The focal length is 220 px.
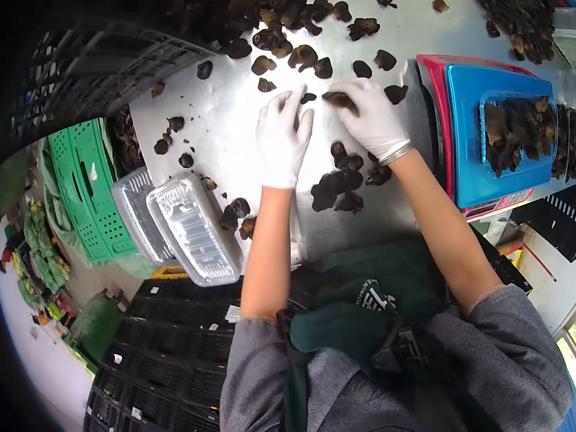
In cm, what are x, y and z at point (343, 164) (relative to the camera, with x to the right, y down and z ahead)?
(8.9, -8.4, 34.6)

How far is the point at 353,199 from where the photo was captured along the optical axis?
0.377 meters

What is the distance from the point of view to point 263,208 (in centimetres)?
33.4

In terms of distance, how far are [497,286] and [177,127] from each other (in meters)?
0.555

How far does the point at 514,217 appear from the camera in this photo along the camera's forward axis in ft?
3.338

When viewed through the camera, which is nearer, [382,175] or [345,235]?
[382,175]

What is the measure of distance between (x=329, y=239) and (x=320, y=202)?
89 millimetres

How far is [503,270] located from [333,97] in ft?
2.828

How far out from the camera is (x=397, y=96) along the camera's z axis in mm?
294

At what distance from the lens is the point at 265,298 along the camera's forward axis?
309 millimetres

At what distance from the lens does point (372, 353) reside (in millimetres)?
170

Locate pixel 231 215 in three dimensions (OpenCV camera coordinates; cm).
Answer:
(-11.0, -0.1, 42.0)

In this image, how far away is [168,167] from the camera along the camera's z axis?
15.76 inches

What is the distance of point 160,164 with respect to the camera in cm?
40.1

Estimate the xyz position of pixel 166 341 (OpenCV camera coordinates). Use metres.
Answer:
(-0.752, 0.712, 1.007)

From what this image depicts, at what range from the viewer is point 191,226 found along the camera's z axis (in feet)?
1.387

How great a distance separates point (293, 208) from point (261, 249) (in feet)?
0.404

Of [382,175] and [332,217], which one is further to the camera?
[332,217]

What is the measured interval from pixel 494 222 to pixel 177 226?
1.954 metres

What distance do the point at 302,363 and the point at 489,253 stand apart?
868 mm
